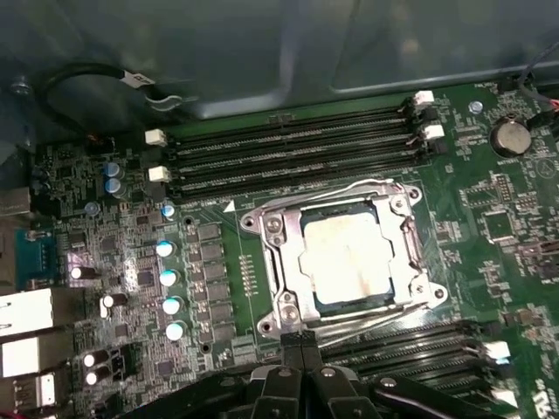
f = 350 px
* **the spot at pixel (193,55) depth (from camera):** 14.9 cm.
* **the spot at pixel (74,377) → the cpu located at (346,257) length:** 14.7 cm.
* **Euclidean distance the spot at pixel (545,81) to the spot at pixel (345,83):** 14.6 cm.
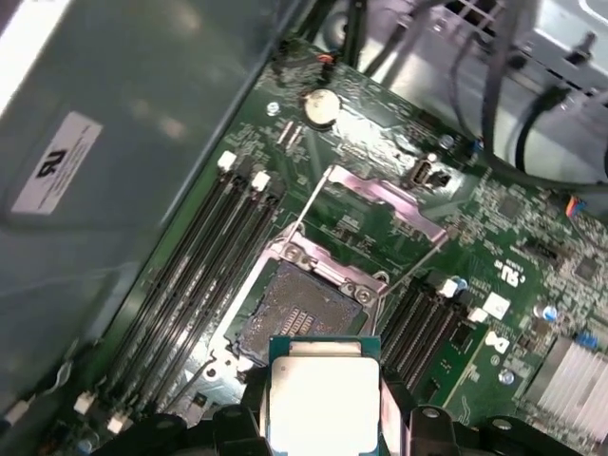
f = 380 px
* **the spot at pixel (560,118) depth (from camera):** 23.2 cm.
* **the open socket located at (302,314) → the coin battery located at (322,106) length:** 11.6 cm.
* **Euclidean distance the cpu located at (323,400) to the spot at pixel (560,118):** 22.1 cm.
